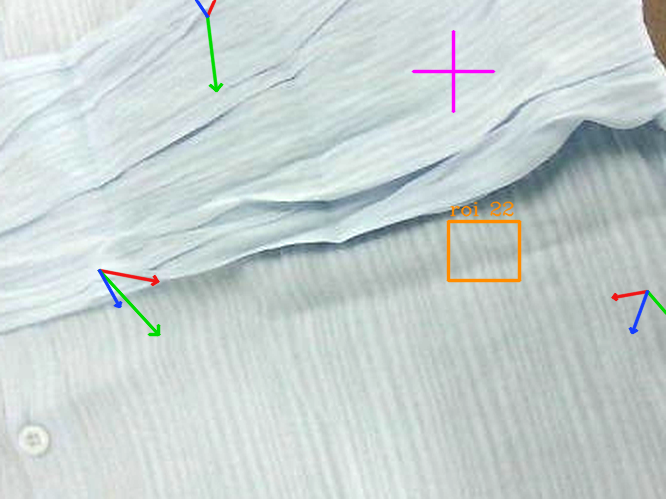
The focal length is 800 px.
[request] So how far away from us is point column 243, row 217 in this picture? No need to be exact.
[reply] 0.32 meters.
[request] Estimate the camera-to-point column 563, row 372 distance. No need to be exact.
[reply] 0.27 meters.
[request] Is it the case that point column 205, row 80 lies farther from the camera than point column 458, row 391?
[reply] Yes.
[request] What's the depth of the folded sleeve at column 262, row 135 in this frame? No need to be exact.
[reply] 0.32 meters.
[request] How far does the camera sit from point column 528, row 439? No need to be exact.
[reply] 0.28 meters.
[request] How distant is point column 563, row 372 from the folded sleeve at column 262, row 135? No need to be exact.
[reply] 0.15 meters.
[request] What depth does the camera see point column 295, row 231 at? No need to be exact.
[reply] 0.31 meters.
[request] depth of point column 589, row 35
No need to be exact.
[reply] 0.26 meters.
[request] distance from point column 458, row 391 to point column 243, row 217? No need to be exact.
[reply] 0.11 meters.
